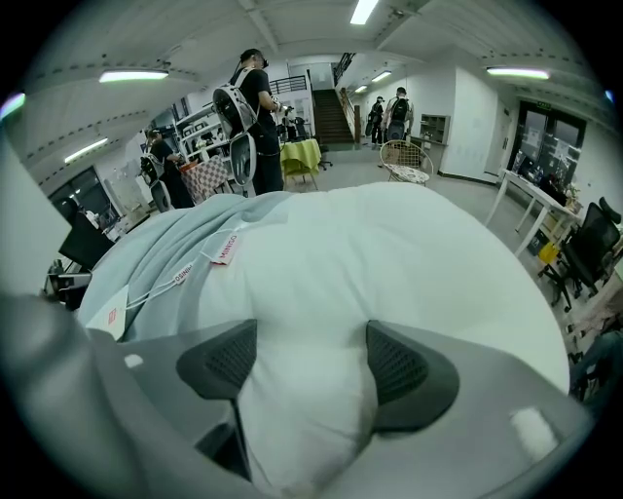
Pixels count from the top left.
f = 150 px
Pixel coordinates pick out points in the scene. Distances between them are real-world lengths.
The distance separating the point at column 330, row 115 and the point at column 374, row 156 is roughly 3.6 meters.
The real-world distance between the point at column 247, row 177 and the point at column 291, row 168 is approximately 1.2 meters.
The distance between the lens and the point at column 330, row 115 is 4.7 meters.
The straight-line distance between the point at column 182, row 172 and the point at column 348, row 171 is 2.9 meters.
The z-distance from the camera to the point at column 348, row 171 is 2.7 meters.
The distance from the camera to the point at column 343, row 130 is 4.6 meters.
